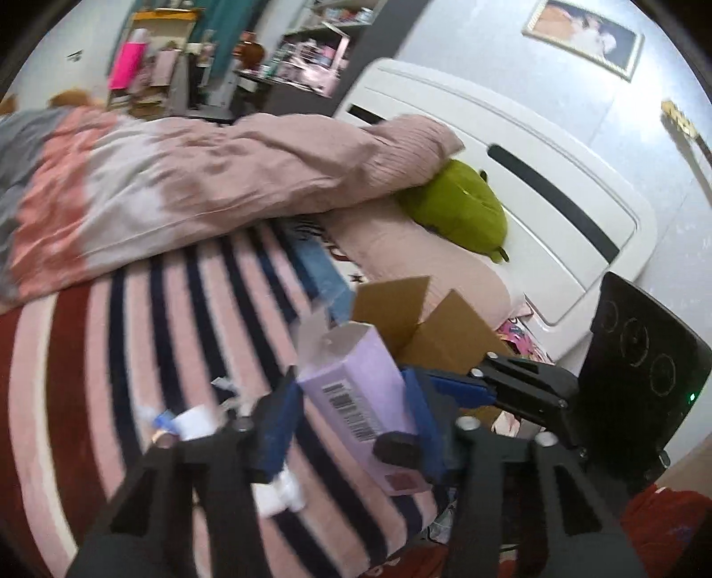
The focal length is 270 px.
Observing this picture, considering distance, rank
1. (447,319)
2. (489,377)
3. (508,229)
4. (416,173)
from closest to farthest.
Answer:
1. (489,377)
2. (447,319)
3. (416,173)
4. (508,229)

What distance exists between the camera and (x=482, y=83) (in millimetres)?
676

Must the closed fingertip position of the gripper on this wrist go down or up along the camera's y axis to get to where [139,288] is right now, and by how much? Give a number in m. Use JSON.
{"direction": "up", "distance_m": 0.054}

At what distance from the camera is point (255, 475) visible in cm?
6.5

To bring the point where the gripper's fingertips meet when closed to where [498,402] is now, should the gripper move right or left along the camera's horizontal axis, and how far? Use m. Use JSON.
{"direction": "right", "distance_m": 0.084}

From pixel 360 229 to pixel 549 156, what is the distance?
2.077 feet

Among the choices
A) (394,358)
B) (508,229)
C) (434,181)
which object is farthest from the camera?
(508,229)

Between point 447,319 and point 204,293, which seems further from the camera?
point 204,293

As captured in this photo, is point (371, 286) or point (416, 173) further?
point (416, 173)

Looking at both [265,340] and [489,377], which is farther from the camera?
[265,340]

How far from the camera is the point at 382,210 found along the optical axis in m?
0.676

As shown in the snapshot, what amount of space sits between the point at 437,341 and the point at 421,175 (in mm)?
437

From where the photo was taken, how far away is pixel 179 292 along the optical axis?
0.355 metres

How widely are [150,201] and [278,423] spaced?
427mm

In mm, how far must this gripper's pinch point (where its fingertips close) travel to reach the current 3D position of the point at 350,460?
232

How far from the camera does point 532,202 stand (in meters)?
0.641

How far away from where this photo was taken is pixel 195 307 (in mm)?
353

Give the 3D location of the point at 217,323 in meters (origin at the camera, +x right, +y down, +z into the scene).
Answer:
(-0.195, 0.031, 0.353)

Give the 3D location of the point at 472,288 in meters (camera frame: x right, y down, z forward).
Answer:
(0.246, -0.026, 0.532)

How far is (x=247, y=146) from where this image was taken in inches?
16.56

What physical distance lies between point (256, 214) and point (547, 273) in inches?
29.39

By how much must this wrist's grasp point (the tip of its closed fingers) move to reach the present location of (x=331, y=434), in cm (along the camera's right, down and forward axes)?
(-2.9, 13.2, 18.2)

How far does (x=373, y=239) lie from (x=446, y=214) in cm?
22.7

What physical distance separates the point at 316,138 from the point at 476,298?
1.481ft

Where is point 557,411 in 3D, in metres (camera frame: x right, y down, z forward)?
(0.113, 0.061, 0.111)

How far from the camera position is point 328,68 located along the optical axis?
1136 millimetres

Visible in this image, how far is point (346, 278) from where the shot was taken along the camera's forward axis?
550 millimetres
